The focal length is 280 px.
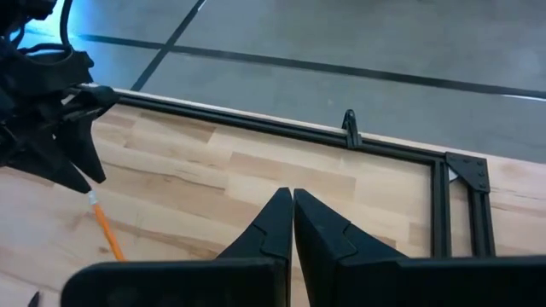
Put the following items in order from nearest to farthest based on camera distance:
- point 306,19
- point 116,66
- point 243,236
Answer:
point 243,236, point 116,66, point 306,19

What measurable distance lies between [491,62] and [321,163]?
2094 millimetres

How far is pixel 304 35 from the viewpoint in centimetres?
219.7

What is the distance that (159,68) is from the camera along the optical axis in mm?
2102

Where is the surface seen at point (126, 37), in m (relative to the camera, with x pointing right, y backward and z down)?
(-1.231, -2.354, -0.986)

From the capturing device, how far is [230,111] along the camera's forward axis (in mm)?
557

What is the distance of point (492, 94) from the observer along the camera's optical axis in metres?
1.742

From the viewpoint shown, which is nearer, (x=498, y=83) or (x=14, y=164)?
(x=14, y=164)

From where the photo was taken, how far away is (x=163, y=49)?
2232 mm

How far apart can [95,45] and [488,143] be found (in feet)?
9.656

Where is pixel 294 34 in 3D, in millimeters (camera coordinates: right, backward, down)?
(188, -2213, -942)

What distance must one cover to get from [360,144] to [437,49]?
1995 mm

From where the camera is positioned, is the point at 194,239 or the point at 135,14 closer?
the point at 194,239

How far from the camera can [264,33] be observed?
2.247m

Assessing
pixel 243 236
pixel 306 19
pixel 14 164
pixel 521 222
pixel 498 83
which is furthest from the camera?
pixel 306 19

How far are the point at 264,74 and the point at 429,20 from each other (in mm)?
1407

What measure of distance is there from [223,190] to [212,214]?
45mm

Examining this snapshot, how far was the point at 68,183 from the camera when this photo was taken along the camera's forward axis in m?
0.290

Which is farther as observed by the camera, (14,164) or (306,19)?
(306,19)

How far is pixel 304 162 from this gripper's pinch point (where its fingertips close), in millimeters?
390

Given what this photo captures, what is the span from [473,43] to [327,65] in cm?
108.4

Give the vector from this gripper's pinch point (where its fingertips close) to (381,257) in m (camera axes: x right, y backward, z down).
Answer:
(0.013, 0.050, 0.004)

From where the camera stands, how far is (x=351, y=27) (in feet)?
7.235

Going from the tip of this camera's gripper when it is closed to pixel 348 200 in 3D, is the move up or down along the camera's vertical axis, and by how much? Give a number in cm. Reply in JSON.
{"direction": "down", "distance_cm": 6.0}

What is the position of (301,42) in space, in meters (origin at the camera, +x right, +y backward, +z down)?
(0.236, -2.154, -0.857)

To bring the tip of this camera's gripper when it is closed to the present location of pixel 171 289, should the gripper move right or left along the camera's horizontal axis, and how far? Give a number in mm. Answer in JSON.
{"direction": "left", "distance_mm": 24}

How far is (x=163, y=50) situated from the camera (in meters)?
2.218
